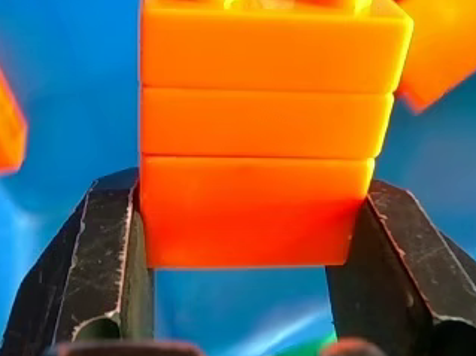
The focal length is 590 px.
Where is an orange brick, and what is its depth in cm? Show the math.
Pixel: (263, 125)
Opposite edges: (140, 121), (386, 127)
Span in pixels = √((386 − 140)² + (127 − 121)²) = 246 px
Physical span ≈ 3.4 cm
Depth = focal length × physical span ÷ span in pixels = 590 × 3.4 ÷ 246 = 8.2 cm
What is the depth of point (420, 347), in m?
0.066
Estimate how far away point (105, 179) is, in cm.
9.6
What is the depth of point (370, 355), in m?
0.062
